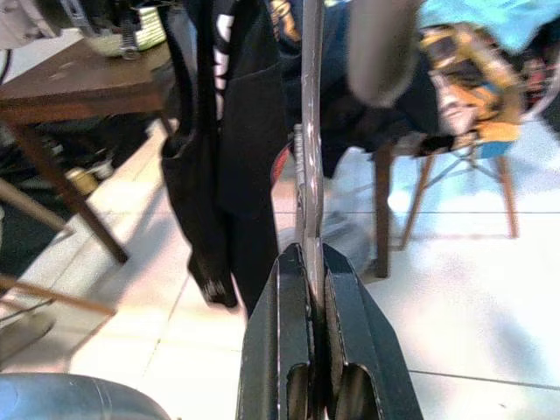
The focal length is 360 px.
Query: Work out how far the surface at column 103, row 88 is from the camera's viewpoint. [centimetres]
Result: The surface at column 103, row 88 sits about 81.2 cm away.
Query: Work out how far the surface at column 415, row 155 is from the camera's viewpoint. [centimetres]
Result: The surface at column 415, row 155 sits about 79.8 cm away.
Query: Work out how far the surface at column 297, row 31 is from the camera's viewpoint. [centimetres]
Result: The surface at column 297, row 31 sits about 55.9 cm away.
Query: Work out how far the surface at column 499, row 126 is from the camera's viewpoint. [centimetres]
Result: The surface at column 499, row 126 sits about 79.9 cm away.
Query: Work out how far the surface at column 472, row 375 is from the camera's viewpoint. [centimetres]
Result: The surface at column 472, row 375 sits about 78.8 cm away.
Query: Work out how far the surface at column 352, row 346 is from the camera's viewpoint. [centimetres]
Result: The surface at column 352, row 346 sits about 6.6 cm away.
